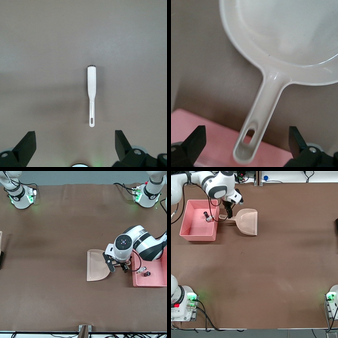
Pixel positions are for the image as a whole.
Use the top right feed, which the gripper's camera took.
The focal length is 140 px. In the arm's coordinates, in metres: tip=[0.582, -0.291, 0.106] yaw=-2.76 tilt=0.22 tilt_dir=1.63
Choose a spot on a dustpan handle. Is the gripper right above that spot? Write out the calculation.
Dustpan handle: at (258, 116)
Going straight down, the gripper lands at: (249, 125)
Offset right in the image ~ 0.013 m
Offset up in the image ~ 0.011 m
Image right, in the arm's axes = (cos(yaw), sin(yaw)) = (cos(-2.76), sin(-2.76)) = (-0.928, -0.372)
Image up, in the arm's axes = (-sin(yaw), cos(yaw)) = (0.372, -0.928)
Move = offset right * image right + offset up * image up = 0.013 * (-0.928, -0.372) + 0.011 * (0.372, -0.928) = (-0.008, -0.015) m
New position = tip + move = (0.582, -0.291) + (-0.008, -0.015) = (0.574, -0.306) m
Distance to move = sqrt((-0.008)**2 + (-0.015)**2) = 0.017 m
Lined up (within 0.02 m)? 0.017 < 0.02, so yes
